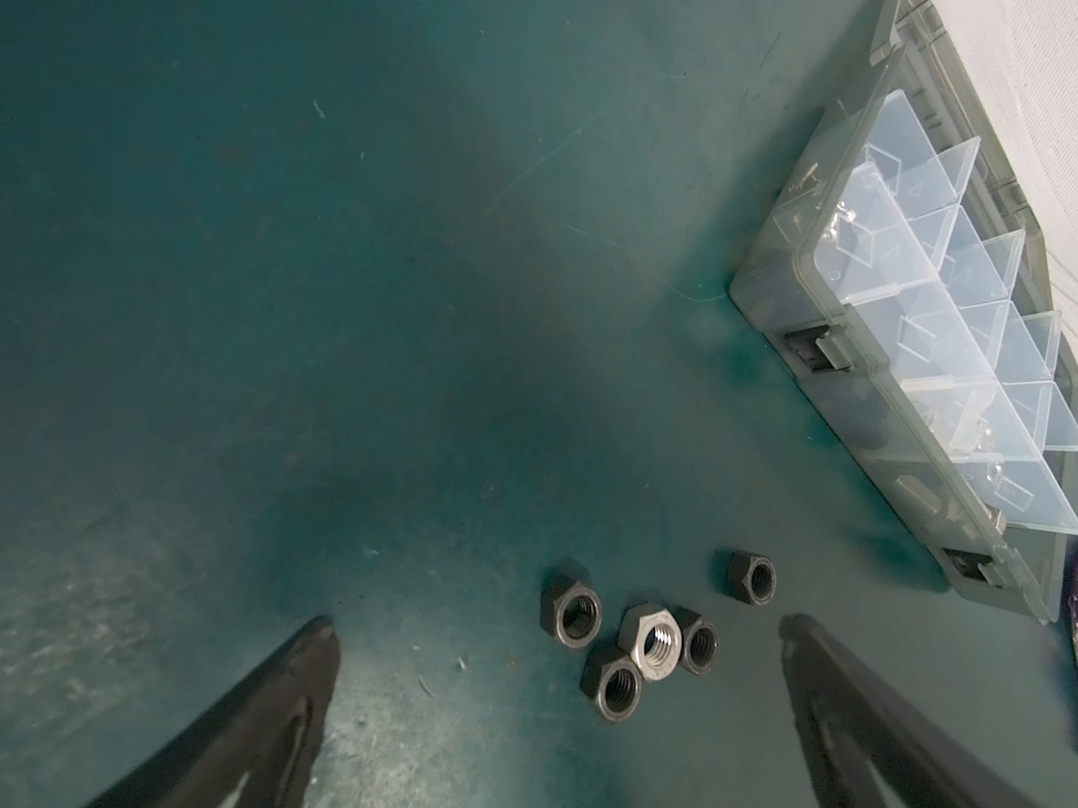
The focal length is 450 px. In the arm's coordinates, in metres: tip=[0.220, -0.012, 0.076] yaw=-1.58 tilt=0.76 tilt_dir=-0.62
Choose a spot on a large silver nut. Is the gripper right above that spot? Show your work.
Large silver nut: pixel (648, 629)
Spot straight below the gripper: (454, 575)
Offset right in the picture ~ 0.075 m
Offset up in the picture ~ -0.026 m
Picture right, in the arm's axes = (cos(yaw), sin(yaw)) = (cos(-1.58), sin(-1.58)) = (-0.009, -1.000)
Picture up, in the arm's axes = (-sin(yaw), cos(yaw)) = (1.000, -0.009)
Move = offset right * picture right + offset up * picture up = 0.075 * (-0.009, -1.000) + (-0.026) * (1.000, -0.009) = (-0.027, -0.075) m
Goal = tip + move = (0.220, -0.012) + (-0.027, -0.075) = (0.193, -0.087) m
Distance to move = sqrt((-0.027)**2 + (-0.075)**2) = 0.080 m
Lined up (within 0.02 m)? 0.080 >= 0.02, so no
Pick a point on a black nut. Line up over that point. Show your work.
Black nut: pixel (751, 574)
Spot straight below the gripper: (454, 575)
Offset right in the picture ~ 0.146 m
Offset up in the picture ~ -0.016 m
Picture right, in the arm's axes = (cos(yaw), sin(yaw)) = (cos(-1.58), sin(-1.58)) = (-0.009, -1.000)
Picture up, in the arm's axes = (-sin(yaw), cos(yaw)) = (1.000, -0.009)
Move = offset right * picture right + offset up * picture up = 0.146 * (-0.009, -1.000) + (-0.016) * (1.000, -0.009) = (-0.017, -0.146) m
Goal = tip + move = (0.220, -0.012) + (-0.017, -0.146) = (0.203, -0.158) m
Distance to move = sqrt((-0.017)**2 + (-0.146)**2) = 0.147 m
Lined up already (within 0.02 m)? 0.147 >= 0.02, so no
